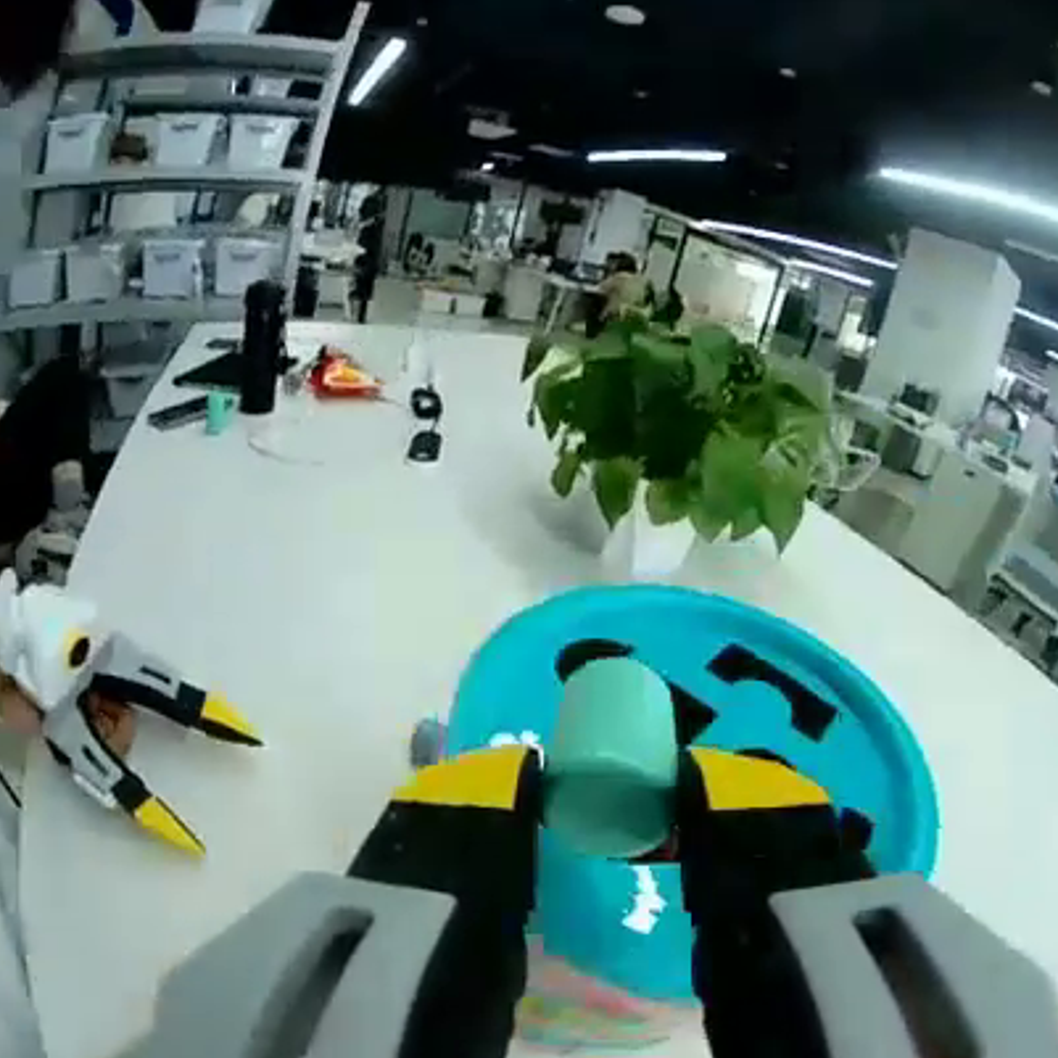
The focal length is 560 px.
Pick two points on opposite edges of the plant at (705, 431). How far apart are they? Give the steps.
Actual span ≈ 34.9 cm
Edge pixels: (530, 407), (831, 449)
Span in pixels = √((831 - 530)² + (449 - 407)²) = 304 px
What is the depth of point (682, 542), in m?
0.68
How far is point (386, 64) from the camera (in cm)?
325.2
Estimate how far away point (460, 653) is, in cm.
47.3
